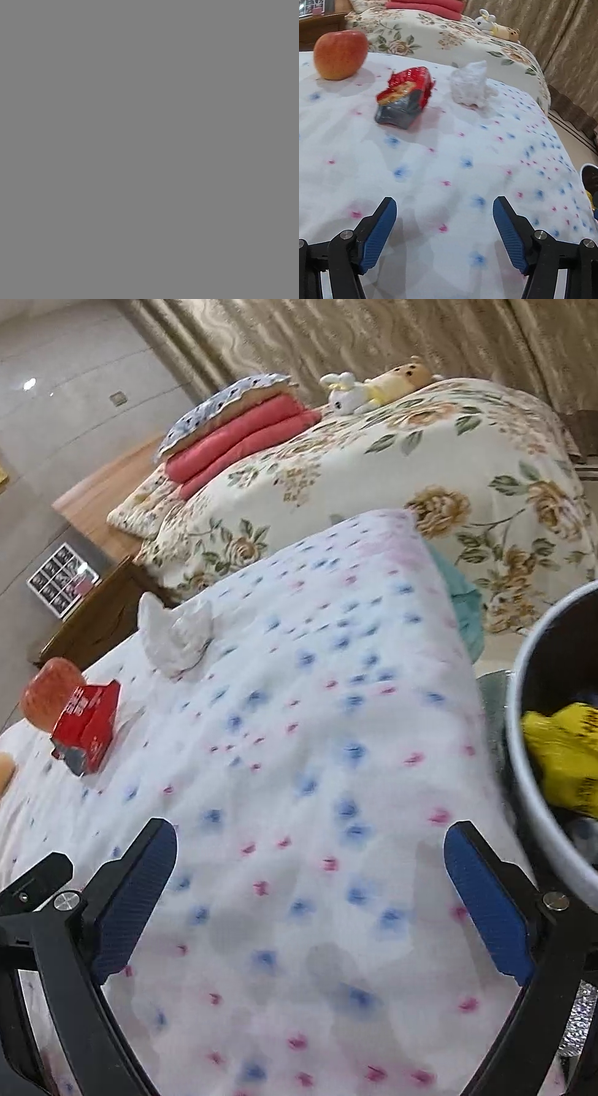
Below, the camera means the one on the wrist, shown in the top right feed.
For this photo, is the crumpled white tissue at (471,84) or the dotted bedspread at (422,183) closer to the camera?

The dotted bedspread

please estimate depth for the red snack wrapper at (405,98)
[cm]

Approximately 17.0 centimeters

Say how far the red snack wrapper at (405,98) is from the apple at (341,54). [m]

Approximately 0.135 meters

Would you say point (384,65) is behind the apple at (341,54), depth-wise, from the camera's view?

Yep

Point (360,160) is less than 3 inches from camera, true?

Nope

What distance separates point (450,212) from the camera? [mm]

Approximately 144 millimeters

